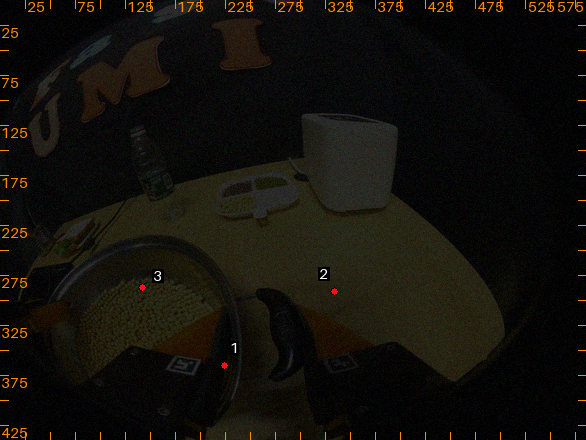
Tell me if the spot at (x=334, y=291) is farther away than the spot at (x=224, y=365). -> yes
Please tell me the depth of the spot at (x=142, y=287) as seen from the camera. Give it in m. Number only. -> 0.173
